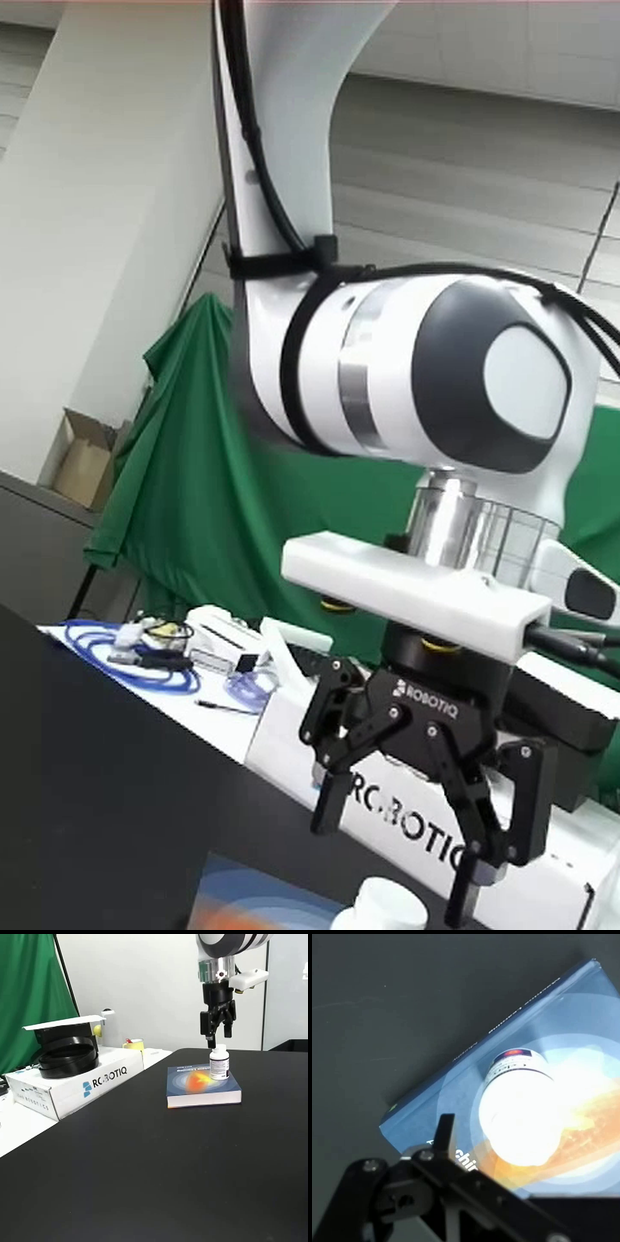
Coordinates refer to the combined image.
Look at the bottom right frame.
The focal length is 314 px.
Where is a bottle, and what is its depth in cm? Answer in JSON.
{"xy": [520, 1113], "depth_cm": 18.5}
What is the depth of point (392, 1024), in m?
0.30
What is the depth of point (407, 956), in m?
0.28
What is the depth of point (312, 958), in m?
0.29
